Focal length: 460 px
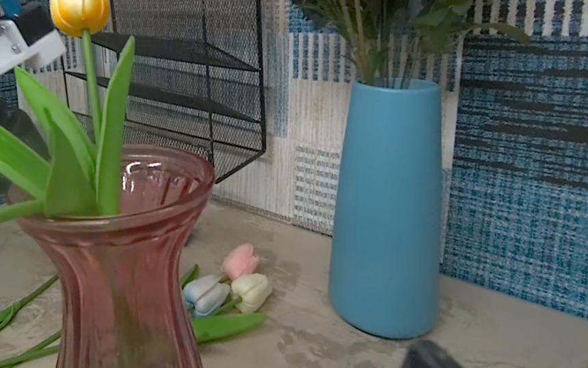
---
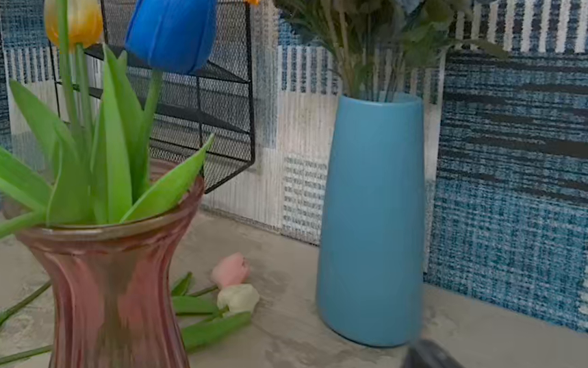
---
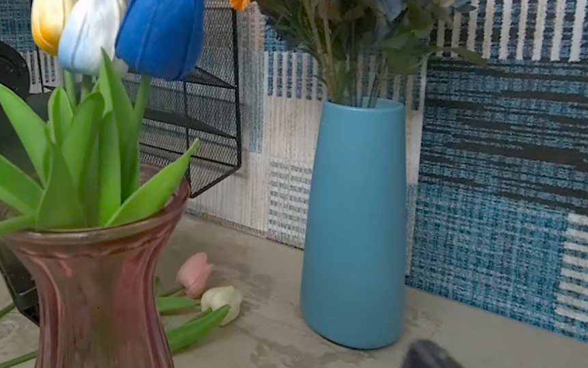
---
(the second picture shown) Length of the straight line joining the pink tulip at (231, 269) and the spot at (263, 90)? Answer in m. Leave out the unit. 0.274
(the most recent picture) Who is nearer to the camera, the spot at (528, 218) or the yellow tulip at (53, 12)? yellow tulip at (53, 12)
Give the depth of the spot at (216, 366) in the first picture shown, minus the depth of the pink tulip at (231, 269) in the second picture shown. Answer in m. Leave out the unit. -0.100
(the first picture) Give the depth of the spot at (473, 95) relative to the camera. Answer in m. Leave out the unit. 0.572
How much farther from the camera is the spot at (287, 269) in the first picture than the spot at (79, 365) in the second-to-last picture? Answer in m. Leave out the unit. 0.372
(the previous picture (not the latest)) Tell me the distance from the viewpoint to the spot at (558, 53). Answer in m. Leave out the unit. 0.530
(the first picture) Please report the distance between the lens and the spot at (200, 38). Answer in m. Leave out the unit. 0.705
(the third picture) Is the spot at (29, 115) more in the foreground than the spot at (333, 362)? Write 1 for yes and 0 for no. 1
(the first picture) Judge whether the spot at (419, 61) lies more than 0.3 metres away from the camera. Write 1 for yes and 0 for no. 1
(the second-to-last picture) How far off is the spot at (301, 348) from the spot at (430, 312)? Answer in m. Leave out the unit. 0.155
